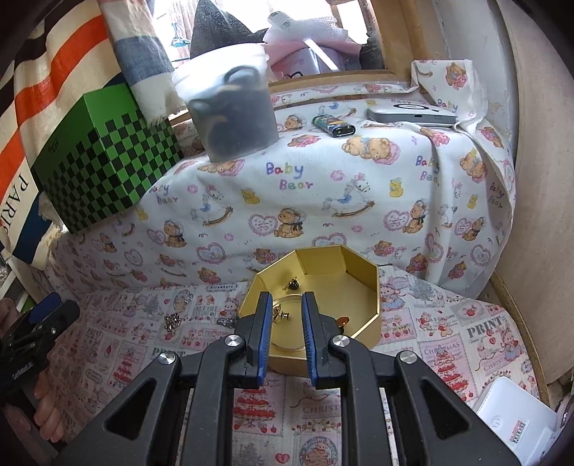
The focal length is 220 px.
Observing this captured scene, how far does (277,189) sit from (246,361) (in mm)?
146

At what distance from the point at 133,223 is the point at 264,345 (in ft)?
0.776

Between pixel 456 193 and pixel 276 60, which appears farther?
pixel 276 60

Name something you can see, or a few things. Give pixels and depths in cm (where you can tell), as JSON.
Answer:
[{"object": "white box", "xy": [513, 423]}, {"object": "lighter", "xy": [334, 125], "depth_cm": 17.7}, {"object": "gold octagonal box", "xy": [362, 298], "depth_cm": 20.1}, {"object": "lidded plastic tub", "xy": [233, 115], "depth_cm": 16.7}]

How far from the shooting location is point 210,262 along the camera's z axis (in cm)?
25.4

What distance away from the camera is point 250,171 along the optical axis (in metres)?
0.178

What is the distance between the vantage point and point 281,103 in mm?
237

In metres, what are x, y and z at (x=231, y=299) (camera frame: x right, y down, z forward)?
(-0.066, 0.069, 0.250)

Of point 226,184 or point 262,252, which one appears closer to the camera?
point 226,184

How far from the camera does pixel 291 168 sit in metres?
0.173

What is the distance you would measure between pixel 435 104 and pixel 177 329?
43.2 centimetres

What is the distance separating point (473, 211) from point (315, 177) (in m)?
0.192

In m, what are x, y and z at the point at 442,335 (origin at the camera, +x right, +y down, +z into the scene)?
(0.153, 0.093, 0.162)

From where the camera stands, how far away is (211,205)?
207 millimetres

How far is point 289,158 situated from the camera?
0.171m

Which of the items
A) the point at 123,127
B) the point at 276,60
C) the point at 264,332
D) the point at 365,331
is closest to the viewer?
the point at 264,332

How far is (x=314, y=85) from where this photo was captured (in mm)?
243

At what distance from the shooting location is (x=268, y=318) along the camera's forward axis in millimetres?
96
